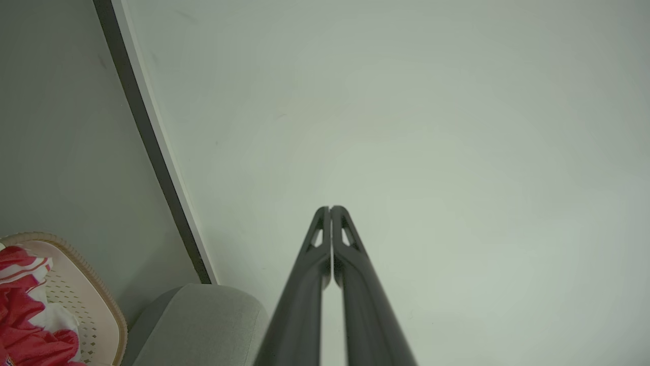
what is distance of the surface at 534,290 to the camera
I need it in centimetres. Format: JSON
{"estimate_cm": 92.5}
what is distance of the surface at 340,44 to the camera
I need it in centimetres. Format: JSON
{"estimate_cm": 52.1}
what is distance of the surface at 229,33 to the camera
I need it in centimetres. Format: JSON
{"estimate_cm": 51.4}
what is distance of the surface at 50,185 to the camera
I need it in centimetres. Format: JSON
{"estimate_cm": 42.4}
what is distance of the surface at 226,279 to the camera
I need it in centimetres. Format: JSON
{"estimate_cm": 94.1}
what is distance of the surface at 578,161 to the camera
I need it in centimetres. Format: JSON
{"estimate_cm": 64.1}
